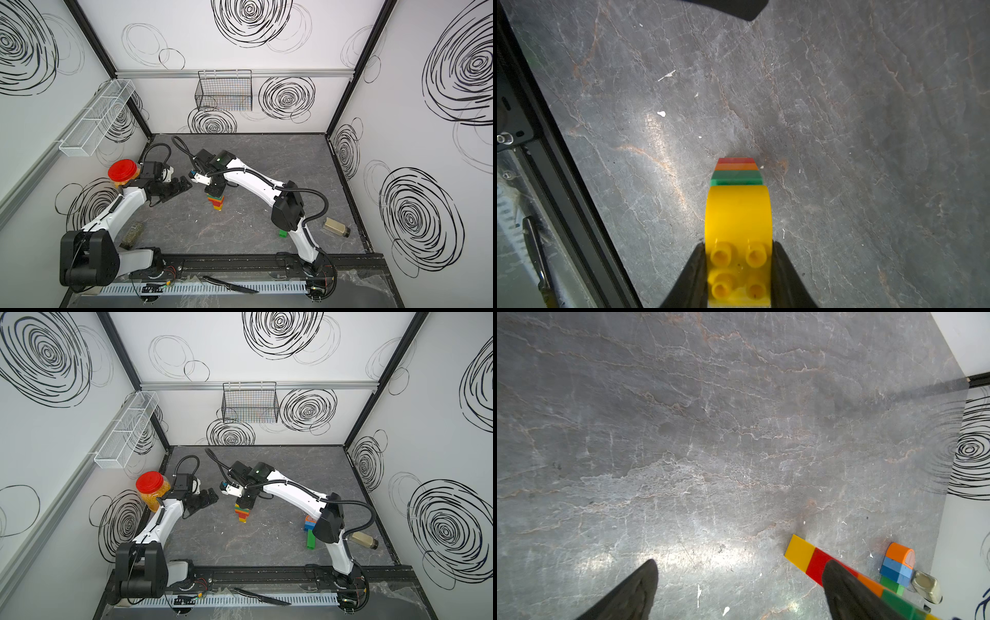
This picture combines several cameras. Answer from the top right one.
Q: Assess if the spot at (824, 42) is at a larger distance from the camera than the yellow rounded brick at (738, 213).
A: yes
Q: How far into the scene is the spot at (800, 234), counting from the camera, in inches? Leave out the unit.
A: 10.1
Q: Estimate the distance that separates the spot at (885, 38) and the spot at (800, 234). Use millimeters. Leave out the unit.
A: 262
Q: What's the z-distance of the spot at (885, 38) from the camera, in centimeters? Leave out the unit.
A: 21.1
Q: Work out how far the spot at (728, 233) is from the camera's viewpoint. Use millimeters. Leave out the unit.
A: 80
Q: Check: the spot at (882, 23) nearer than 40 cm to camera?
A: yes
